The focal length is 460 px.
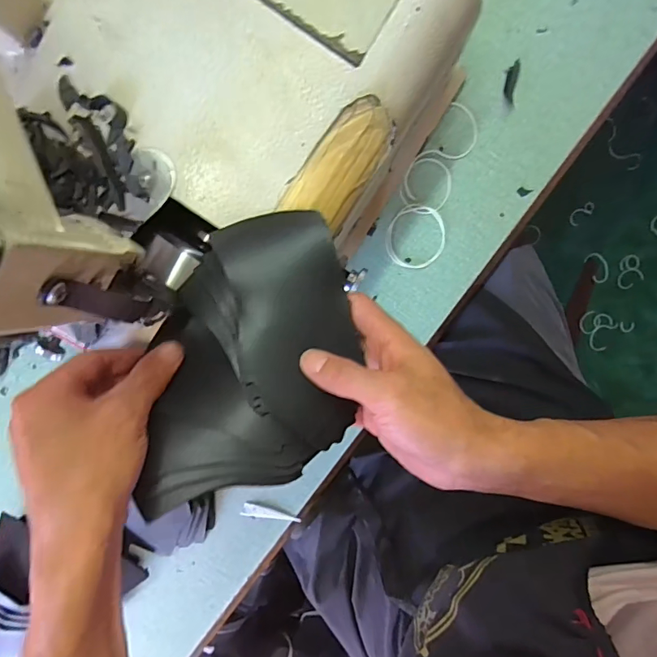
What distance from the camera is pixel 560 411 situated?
42.2 centimetres

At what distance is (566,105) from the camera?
0.438 metres

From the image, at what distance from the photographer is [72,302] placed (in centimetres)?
20.0

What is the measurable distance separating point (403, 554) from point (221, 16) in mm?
424

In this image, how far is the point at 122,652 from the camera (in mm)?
251

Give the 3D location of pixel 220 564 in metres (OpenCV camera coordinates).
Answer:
(-0.116, 0.254, 0.480)

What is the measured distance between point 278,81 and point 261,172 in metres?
0.057

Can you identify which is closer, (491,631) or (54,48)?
(491,631)

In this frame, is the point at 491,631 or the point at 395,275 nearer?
the point at 491,631

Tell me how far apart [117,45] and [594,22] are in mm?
426

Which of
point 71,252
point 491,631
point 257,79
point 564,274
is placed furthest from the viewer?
point 564,274

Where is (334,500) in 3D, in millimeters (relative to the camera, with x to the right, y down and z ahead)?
(7, 188, 488)

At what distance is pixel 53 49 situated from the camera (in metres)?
0.300

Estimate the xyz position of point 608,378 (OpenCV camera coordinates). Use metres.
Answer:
(0.864, 0.154, 1.383)

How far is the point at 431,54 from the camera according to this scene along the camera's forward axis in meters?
0.305

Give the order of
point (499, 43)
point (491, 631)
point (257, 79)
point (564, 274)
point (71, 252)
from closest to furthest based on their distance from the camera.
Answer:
point (71, 252)
point (491, 631)
point (257, 79)
point (499, 43)
point (564, 274)

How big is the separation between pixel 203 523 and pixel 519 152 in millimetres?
486

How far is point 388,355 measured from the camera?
26.8 centimetres

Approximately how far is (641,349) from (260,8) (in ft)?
4.933

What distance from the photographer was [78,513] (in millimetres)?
230

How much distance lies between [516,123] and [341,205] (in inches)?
9.45

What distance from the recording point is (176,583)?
48.0 cm

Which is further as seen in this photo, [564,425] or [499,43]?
[499,43]
